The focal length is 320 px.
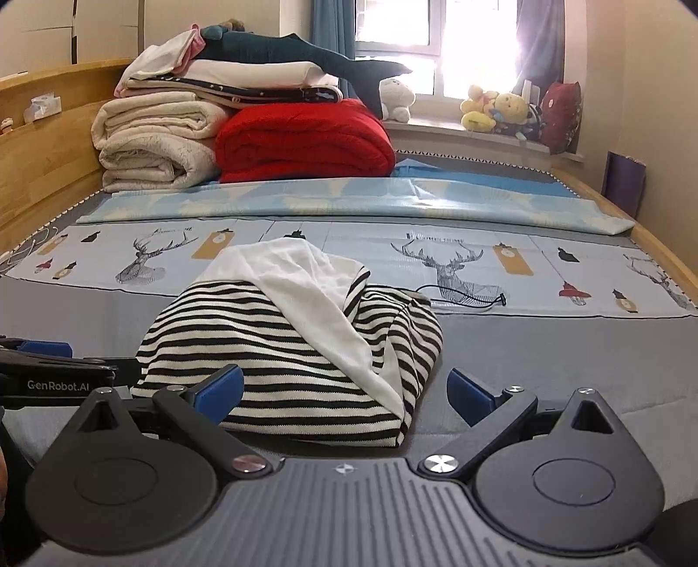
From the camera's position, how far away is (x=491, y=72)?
1.699 metres

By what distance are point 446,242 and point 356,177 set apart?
435 mm

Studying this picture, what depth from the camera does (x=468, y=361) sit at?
0.377m

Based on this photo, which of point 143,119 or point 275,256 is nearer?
point 275,256

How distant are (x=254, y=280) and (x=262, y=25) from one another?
140.1 centimetres

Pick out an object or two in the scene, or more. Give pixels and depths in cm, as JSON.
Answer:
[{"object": "folded black-and-white striped garment", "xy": [279, 349], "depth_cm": 31.0}, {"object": "red blanket", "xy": [301, 139], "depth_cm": 88.6}]

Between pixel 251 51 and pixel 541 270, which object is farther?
pixel 251 51

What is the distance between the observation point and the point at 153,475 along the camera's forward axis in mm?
48

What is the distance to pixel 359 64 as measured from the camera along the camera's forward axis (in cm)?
91.4

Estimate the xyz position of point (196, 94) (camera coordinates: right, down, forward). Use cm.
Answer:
(-51.2, -68.3, 90.0)

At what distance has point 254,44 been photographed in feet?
2.963

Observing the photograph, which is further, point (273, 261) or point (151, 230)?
point (151, 230)

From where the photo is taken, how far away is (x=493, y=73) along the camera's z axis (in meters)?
1.694

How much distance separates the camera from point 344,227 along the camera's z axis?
699 millimetres

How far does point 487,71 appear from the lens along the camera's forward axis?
1706 millimetres

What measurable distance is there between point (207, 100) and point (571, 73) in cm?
169.0

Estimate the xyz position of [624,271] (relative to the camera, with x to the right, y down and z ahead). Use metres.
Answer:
(0.655, -0.047, 0.555)

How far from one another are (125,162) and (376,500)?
4.378 feet
